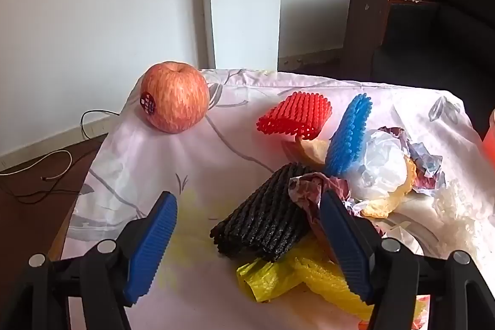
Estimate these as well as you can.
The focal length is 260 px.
Grasp planning: width of the apple?
A. 0.045 m
B. 0.079 m
Answer: B
